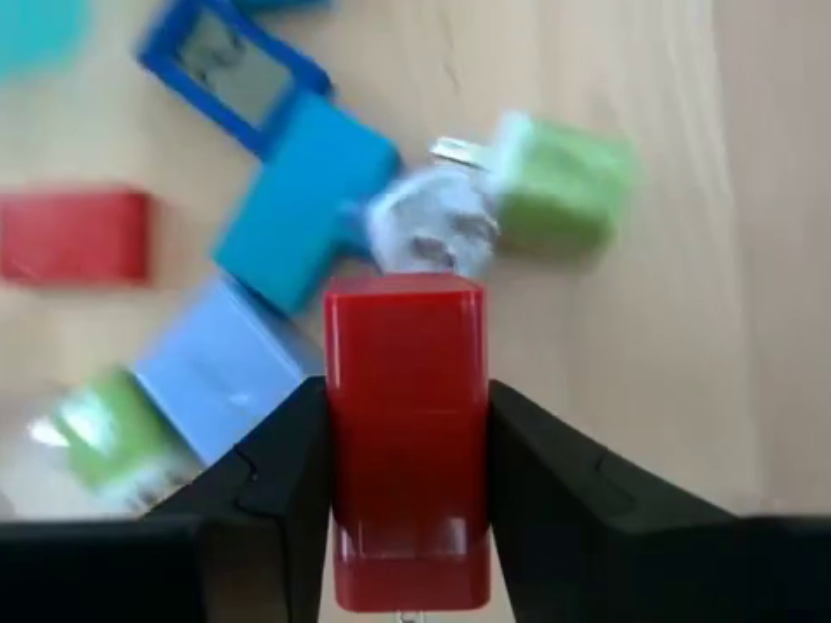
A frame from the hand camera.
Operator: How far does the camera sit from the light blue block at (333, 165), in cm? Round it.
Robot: It's about 17 centimeters away.
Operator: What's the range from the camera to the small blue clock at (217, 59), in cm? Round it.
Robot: About 19 centimeters from the camera.
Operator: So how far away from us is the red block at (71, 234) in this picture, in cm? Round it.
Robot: The camera is 20 centimeters from the red block at (71, 234).
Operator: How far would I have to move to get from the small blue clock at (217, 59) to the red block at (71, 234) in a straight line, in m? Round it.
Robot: Somewhere around 0.08 meters.
